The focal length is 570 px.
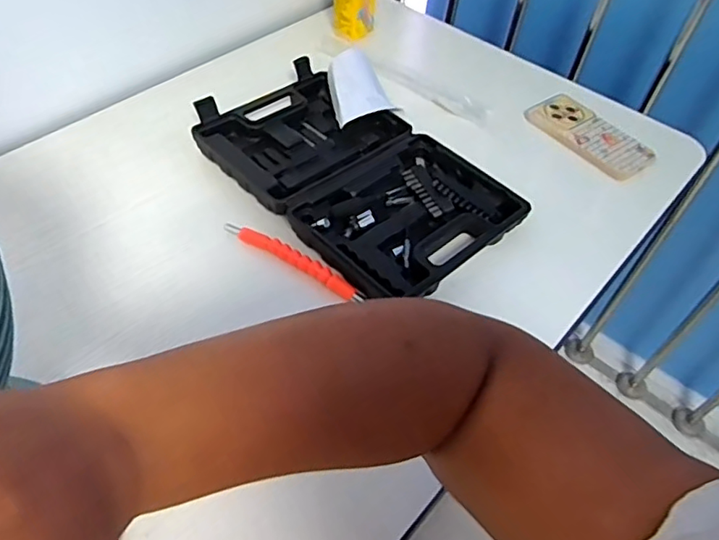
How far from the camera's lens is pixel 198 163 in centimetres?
67.3

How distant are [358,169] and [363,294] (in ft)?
0.545

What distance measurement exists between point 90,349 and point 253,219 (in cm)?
20.4

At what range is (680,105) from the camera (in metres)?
0.930

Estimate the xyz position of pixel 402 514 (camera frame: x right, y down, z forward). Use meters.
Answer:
(0.032, 0.179, 0.423)

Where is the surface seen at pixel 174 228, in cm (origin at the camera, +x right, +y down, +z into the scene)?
(-19.3, -4.3, 59.5)

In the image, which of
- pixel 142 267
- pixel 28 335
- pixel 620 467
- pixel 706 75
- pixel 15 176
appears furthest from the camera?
pixel 706 75

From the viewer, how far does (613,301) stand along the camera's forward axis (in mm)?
1268

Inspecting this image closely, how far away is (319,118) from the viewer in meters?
0.726

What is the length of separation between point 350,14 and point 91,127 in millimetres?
405

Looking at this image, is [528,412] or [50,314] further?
[50,314]

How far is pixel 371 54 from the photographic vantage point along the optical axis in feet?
3.593

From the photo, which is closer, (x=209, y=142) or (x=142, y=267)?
(x=142, y=267)

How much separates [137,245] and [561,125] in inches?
21.50

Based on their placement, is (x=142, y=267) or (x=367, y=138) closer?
(x=142, y=267)

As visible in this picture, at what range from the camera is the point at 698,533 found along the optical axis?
211 millimetres

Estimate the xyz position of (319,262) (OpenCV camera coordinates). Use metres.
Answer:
(-0.040, -0.008, 0.570)

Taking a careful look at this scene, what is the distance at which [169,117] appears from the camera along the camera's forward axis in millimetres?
742

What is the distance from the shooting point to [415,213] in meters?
0.610

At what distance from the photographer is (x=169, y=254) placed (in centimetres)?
57.3

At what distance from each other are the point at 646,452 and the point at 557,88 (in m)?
0.725

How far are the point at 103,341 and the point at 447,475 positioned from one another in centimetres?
34.0

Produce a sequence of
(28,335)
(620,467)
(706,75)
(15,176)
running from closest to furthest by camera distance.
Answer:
(620,467) → (28,335) → (15,176) → (706,75)
